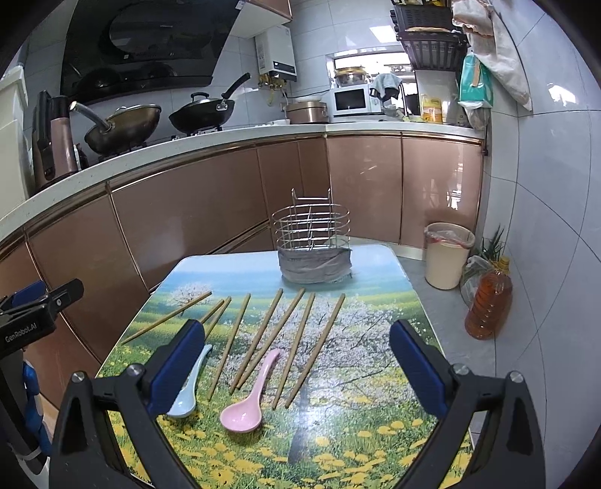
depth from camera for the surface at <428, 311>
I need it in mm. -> Roughly 913 mm from the viewpoint.
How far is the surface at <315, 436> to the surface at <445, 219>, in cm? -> They're about 121.3 cm apart.
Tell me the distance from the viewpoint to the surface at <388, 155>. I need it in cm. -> About 106.9 cm from the camera.
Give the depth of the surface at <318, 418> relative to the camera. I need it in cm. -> Roughly 22.2 cm.
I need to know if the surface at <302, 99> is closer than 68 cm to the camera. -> No.
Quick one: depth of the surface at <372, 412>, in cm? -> It's roughly 21.7 cm from the lens.
